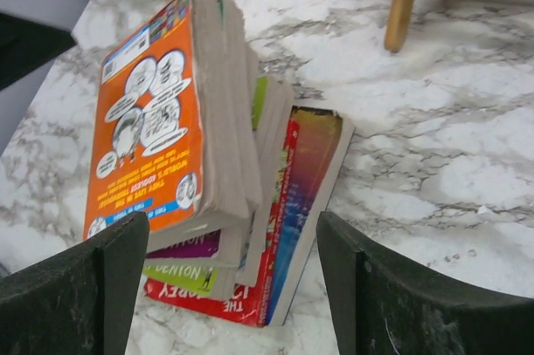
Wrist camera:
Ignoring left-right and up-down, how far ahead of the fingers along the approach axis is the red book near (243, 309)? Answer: ~3.7 cm
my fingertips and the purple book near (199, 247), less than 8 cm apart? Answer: no
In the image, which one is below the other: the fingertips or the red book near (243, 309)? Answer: the red book near (243, 309)
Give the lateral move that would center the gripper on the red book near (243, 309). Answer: 0.4 cm right
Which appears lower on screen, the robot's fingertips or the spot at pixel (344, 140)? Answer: the robot's fingertips
